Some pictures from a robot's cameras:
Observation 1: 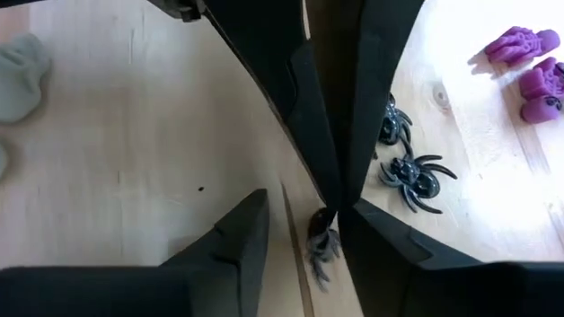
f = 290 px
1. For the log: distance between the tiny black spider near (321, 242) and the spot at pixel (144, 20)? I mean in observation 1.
Somewhere around 11.0cm.
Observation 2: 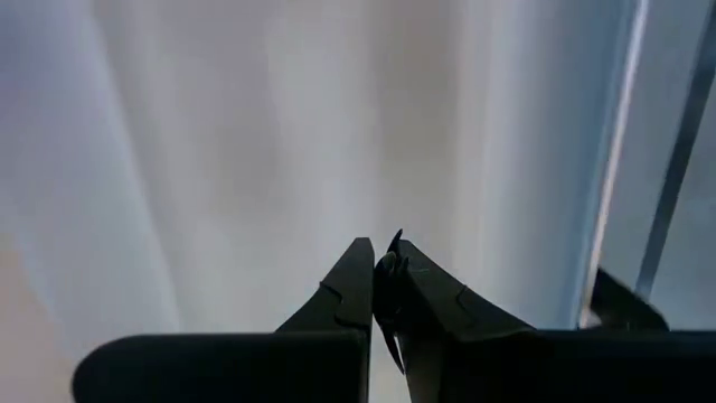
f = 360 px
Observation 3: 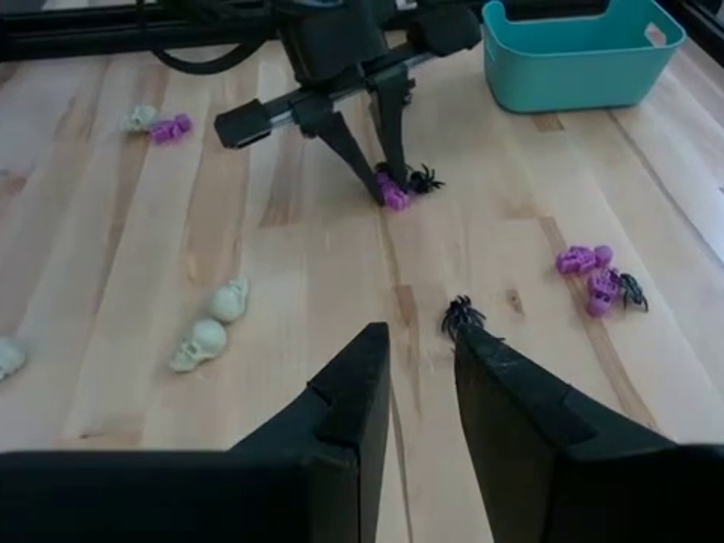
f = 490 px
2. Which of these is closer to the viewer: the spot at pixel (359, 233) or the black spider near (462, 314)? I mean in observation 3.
The nearer one is the black spider near (462, 314).
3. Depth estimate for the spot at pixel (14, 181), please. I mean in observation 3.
I'd estimate 40.0cm.
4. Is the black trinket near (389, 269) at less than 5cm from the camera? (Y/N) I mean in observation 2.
N
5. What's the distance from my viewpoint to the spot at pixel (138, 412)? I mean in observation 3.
26.8cm.
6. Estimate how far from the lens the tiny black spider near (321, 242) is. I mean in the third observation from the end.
Maybe 10.6cm.
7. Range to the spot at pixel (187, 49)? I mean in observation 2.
15.2cm.
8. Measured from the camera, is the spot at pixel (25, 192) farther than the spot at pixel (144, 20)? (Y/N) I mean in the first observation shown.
N
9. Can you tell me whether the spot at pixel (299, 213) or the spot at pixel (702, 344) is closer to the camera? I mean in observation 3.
Closer: the spot at pixel (702, 344)
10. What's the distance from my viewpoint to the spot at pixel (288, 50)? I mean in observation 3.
I'd estimate 31.3cm.
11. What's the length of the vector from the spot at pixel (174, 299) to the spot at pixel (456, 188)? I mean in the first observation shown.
Estimated: 12.4cm.
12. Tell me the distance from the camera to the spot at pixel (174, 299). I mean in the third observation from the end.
3.5cm or so.
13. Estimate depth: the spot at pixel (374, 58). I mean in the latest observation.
Approximately 31.3cm.
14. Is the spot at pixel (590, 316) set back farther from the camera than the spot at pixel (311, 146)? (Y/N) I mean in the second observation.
Y
